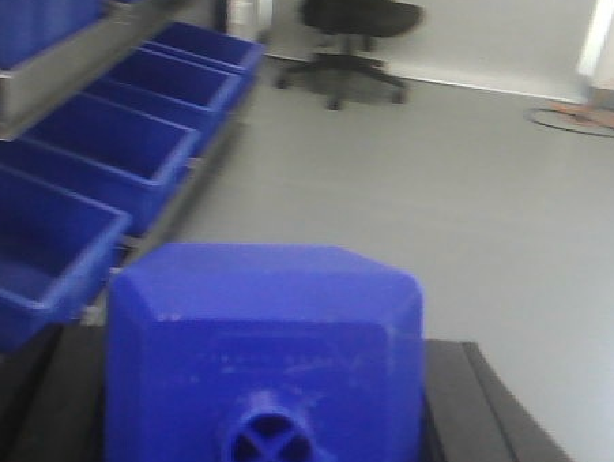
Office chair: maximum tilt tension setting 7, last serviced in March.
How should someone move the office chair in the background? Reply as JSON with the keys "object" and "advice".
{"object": "office chair", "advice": "Hold it steady and roll it slowly on its base, keeping clear of cables on the floor."}
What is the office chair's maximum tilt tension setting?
The office chair's maximum tilt tension setting is 7.
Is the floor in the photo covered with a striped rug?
No, it's plain and grey.
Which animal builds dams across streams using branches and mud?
The beaver
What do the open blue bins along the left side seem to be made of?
They seem to be made of plastic.
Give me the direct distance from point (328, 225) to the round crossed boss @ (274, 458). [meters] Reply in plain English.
Just about 2.0 m.
